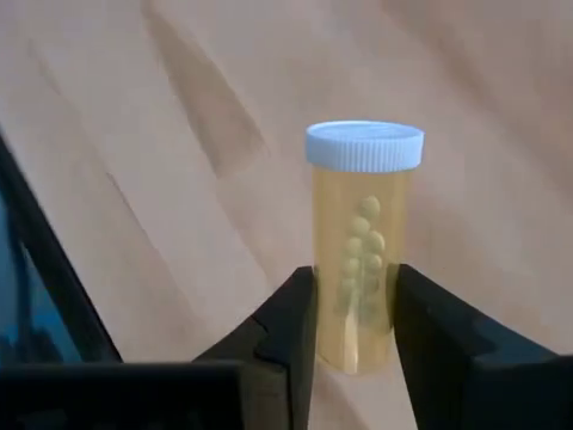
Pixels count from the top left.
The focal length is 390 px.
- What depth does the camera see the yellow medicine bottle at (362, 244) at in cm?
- 8.8cm
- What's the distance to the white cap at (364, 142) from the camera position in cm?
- 7.9cm
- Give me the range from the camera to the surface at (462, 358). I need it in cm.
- 5.9cm
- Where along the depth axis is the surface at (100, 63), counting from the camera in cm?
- 21.3cm
